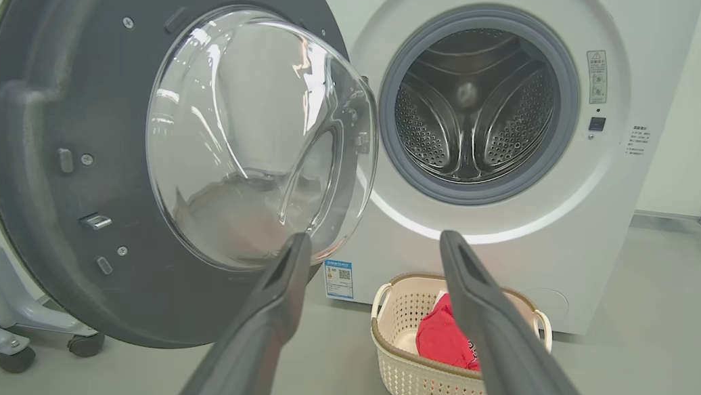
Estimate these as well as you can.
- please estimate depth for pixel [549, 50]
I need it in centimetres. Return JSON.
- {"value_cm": 48.1}
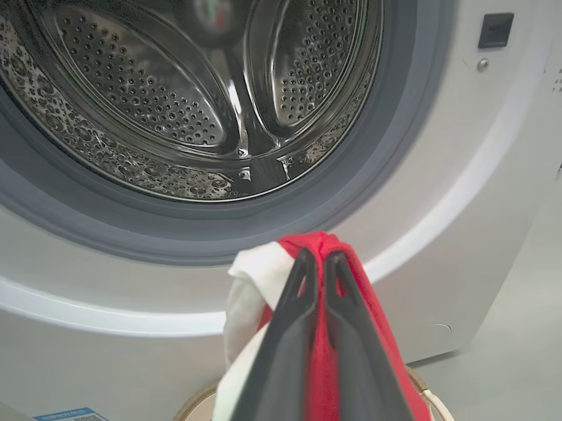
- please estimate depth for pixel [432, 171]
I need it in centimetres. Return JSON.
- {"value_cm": 24.4}
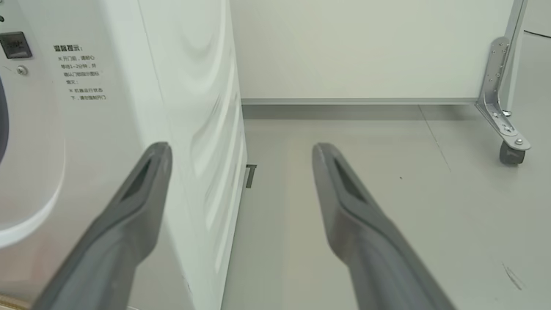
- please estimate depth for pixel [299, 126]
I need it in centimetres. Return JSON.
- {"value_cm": 101.7}
